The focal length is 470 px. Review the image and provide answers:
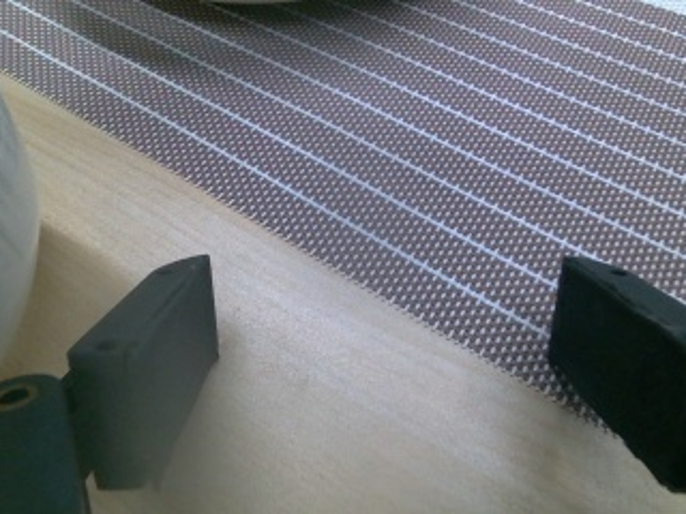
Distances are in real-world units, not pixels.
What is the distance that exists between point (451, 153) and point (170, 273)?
0.280ft

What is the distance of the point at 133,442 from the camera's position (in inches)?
2.43

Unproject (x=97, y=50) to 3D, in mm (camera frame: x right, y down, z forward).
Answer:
(-82, -69, 154)

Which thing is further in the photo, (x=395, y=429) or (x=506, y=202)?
(x=506, y=202)

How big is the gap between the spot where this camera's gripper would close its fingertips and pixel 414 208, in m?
0.024

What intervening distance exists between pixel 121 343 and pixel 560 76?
5.87 inches

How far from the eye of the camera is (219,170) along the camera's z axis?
129 millimetres

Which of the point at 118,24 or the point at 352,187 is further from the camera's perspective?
the point at 118,24

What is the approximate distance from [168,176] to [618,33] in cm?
15.7

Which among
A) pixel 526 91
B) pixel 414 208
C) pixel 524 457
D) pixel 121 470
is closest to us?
pixel 121 470

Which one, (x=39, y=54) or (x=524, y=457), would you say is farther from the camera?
(x=39, y=54)

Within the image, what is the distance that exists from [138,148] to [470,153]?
0.095 m

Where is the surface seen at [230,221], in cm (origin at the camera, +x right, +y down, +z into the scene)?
(-2.9, -0.9, 12.1)

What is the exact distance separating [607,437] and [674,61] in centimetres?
12.9

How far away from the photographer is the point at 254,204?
12.4cm

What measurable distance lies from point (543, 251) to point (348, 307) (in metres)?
0.051

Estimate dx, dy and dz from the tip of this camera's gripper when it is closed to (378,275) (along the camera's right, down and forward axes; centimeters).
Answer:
(0.0, -0.2, 0.1)

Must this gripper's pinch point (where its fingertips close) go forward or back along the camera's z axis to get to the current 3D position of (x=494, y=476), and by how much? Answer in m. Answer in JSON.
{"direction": "back", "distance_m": 0.021}

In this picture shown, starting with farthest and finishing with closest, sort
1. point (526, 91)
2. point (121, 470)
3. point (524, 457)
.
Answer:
point (526, 91) > point (524, 457) > point (121, 470)

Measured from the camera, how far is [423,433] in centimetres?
9.6

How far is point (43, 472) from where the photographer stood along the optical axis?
0.046 metres

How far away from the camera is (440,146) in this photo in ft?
0.438

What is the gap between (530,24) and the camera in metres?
0.161

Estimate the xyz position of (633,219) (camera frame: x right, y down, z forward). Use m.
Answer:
(0.076, -0.010, 0.122)

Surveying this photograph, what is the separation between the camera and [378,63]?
0.496ft

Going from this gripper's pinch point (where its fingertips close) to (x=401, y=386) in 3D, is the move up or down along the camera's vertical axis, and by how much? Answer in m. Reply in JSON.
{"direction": "down", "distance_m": 0.022}

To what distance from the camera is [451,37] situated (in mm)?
158
